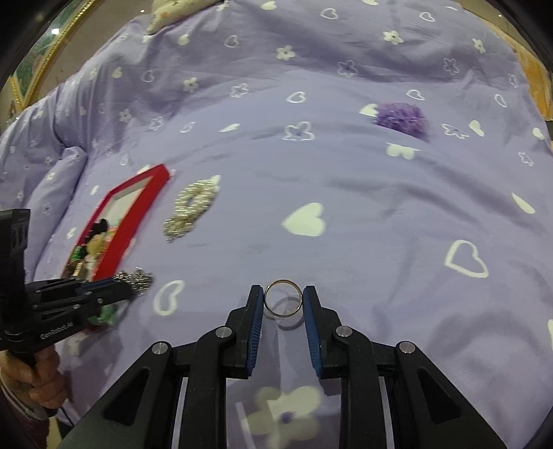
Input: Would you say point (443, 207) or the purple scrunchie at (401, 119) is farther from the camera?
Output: The purple scrunchie at (401, 119), I'd say.
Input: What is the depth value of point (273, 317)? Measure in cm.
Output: Its depth is about 13.5cm.
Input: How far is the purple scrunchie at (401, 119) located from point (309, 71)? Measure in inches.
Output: roughly 10.5in
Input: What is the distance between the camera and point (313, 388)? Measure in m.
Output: It's roughly 0.096m from the lens.
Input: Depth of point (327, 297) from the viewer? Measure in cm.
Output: 13.4cm, roughly.
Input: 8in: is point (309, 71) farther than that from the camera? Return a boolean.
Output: true
